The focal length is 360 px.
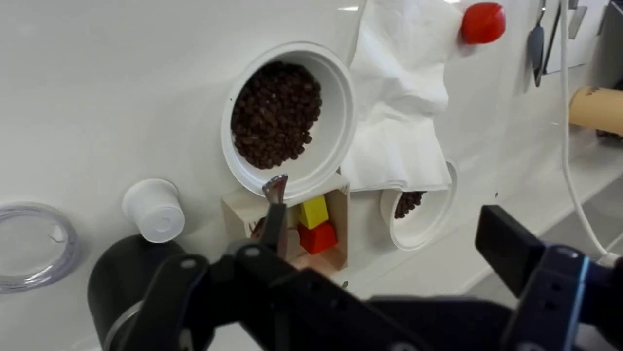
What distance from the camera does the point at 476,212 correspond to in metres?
0.746

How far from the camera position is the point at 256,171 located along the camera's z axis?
1.204 ft

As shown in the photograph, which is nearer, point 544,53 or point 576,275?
point 576,275

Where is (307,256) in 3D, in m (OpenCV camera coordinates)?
(-0.007, 0.101, 0.457)

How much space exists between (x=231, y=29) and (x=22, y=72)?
0.164m

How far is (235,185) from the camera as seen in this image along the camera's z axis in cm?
39.4

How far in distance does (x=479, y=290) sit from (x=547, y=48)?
1.811 ft

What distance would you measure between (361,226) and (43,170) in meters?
0.397

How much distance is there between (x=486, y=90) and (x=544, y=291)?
585 millimetres

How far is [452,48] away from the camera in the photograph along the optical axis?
20.00 inches

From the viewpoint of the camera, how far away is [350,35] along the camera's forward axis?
40.6cm

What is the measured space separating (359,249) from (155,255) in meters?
0.336

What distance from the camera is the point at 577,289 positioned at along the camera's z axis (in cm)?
9.0

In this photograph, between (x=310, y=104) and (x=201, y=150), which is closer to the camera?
(x=201, y=150)

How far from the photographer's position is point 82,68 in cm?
27.8

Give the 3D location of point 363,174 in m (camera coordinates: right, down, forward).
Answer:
(0.060, -0.003, 0.429)

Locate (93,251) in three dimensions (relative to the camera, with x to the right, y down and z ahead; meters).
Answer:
(-0.204, 0.069, 0.332)

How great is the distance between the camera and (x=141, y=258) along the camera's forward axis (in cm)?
30.0

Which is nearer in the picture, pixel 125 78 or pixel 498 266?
pixel 498 266

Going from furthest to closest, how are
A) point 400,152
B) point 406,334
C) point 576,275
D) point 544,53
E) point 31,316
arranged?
point 544,53, point 400,152, point 31,316, point 576,275, point 406,334

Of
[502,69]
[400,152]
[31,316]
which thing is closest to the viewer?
[31,316]

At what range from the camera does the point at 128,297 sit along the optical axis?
266mm

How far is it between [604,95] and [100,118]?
941 mm
